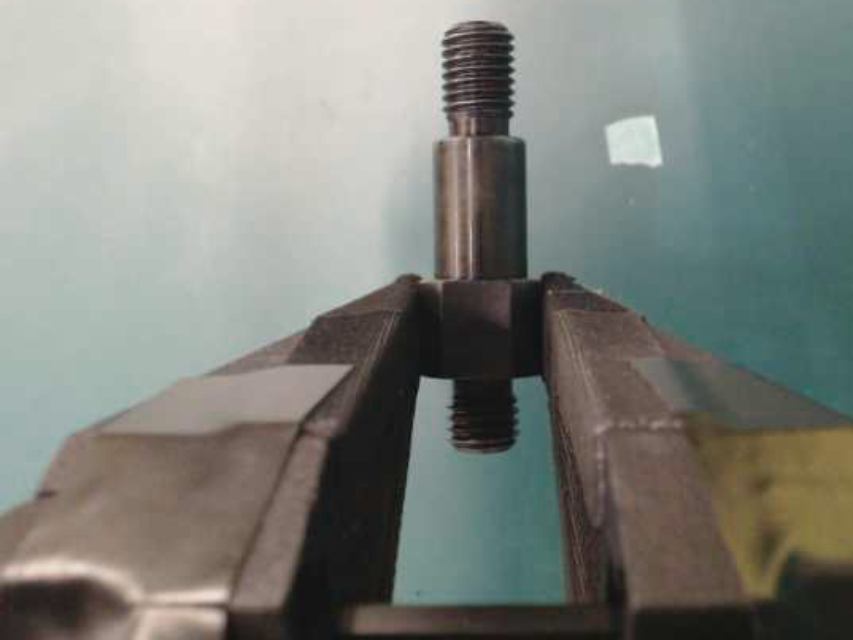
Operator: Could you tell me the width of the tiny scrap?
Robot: 0.013m.
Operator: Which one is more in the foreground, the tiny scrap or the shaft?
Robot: The shaft.
